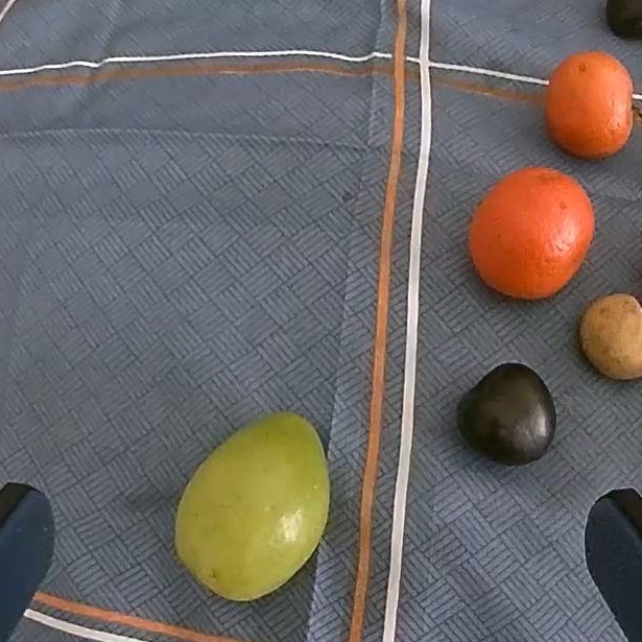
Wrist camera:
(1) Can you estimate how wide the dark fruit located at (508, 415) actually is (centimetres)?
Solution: I'd estimate 2.6 cm.
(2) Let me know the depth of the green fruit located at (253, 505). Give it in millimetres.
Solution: Around 151 mm.
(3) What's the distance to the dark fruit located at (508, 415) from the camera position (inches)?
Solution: About 6.4 in from the camera.
